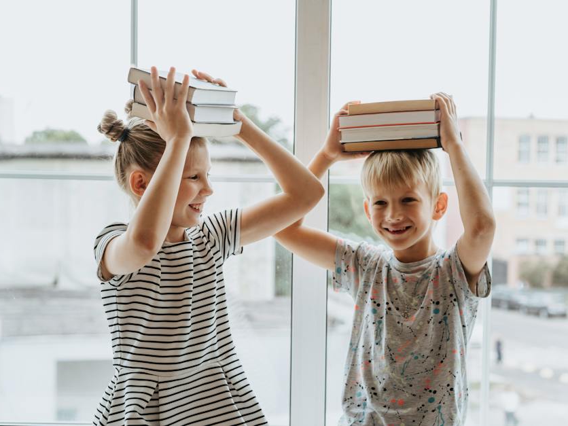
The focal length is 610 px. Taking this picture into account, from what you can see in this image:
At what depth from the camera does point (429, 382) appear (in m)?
1.46

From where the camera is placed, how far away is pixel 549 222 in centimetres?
181

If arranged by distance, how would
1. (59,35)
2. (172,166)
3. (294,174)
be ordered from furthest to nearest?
(59,35), (294,174), (172,166)

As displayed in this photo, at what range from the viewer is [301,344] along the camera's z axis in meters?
1.81

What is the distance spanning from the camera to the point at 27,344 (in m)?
1.84

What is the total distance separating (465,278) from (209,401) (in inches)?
26.7

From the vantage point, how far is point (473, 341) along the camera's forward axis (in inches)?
71.4

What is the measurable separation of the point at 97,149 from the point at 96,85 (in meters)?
0.19

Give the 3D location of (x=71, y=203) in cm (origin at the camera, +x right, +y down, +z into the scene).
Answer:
(-64, -3, 182)

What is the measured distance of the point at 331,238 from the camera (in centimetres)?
164

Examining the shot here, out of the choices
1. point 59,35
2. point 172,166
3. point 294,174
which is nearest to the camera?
point 172,166

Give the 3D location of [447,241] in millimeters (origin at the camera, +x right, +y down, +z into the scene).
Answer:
(483, 84, 1792)

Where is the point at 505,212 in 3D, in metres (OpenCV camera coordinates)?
(0.66, 0.00, 1.80)

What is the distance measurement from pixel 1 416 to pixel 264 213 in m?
1.08

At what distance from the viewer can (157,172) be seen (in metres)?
1.29

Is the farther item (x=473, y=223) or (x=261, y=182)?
(x=261, y=182)

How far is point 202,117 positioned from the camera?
53.8 inches

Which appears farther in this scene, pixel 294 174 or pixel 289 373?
pixel 289 373

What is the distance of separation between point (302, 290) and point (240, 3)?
0.88 meters

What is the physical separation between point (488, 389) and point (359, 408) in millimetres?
522

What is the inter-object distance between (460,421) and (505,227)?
618 millimetres

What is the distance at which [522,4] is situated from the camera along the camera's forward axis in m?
1.78
